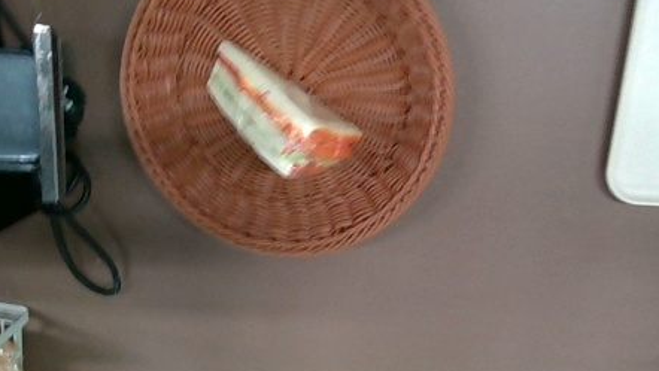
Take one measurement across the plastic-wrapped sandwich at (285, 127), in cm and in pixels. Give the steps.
Physical size ≈ 13.9 cm
Opposite edges: (211, 76), (337, 163)
Size in pixels = √((337 - 211)² + (163 - 76)²) = 153 px
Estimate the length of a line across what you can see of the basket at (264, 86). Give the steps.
Physical size ≈ 28.9 cm
Opposite edges: (121, 86), (451, 86)
Size in pixels = 451 - 121 = 330 px
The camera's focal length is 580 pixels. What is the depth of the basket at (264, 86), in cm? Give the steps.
Depth = focal length × physical size / size in pixels = 580 × 28.9 / 330 = 50.8 cm
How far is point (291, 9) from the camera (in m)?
0.521
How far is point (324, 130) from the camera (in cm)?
45.6
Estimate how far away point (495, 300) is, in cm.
61.5
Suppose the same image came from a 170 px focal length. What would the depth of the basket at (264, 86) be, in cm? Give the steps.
Depth = focal length × physical size / size in pixels = 170 × 28.9 / 330 = 14.9 cm
